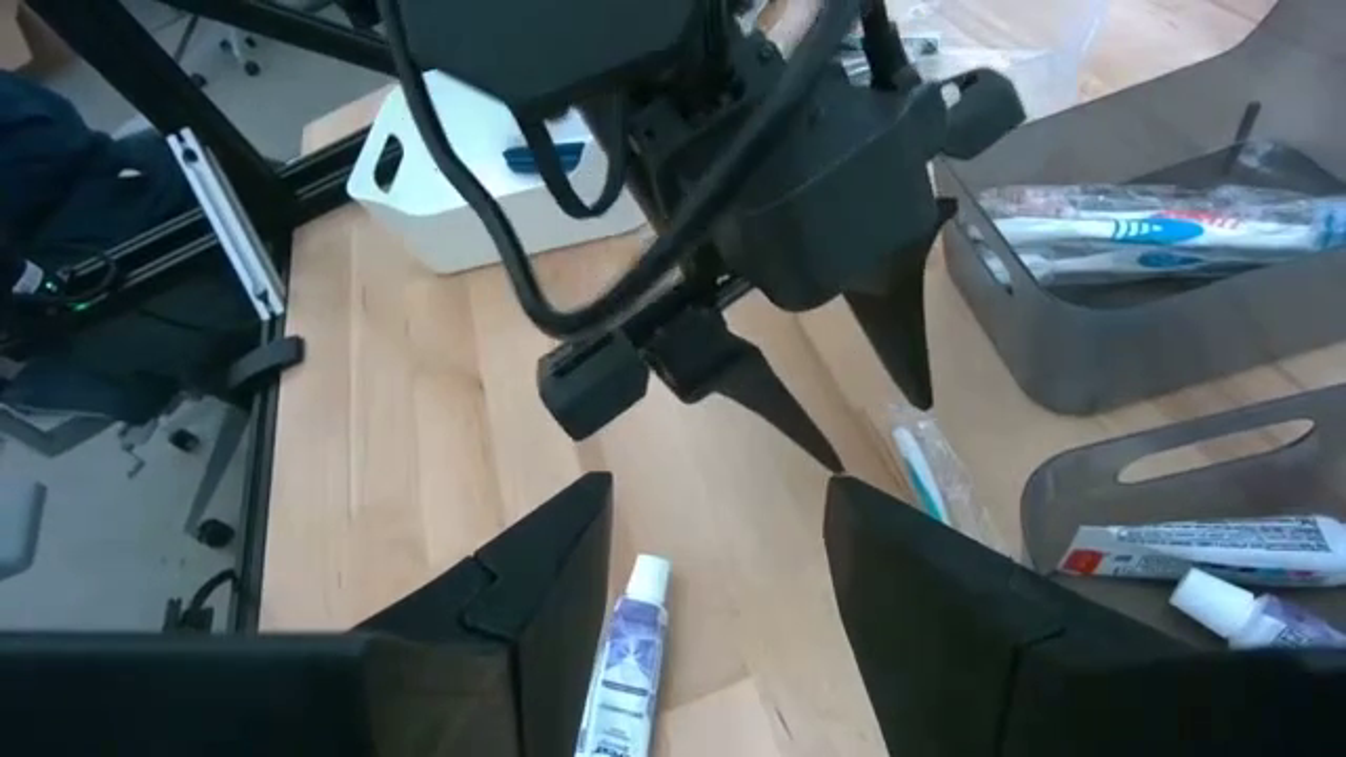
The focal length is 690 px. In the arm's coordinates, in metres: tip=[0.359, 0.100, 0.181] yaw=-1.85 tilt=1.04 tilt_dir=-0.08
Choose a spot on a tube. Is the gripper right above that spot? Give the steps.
Tube: pixel (623, 684)
Going straight down, the gripper lands at: (856, 725)
Error right in the picture ≈ -0.088 m
Error up in the picture ≈ 0.017 m
Picture right, in the arm's axes = (cos(yaw), sin(yaw)) = (cos(-1.85), sin(-1.85)) = (-0.276, -0.961)
Picture up, in the arm's axes = (-sin(yaw), cos(yaw)) = (0.961, -0.276)
Move = error right * picture right + error up * picture up = -0.088 * (-0.276, -0.961) + 0.017 * (0.961, -0.276) = (0.041, 0.080) m
New position = tip + move = (0.359, 0.100) + (0.041, 0.080) = (0.400, 0.180) m
Length of the move = sqrt(0.041^2 + 0.080^2) = 0.090 m
Lined up (within 0.02 m)? 0.090 >= 0.02, so no
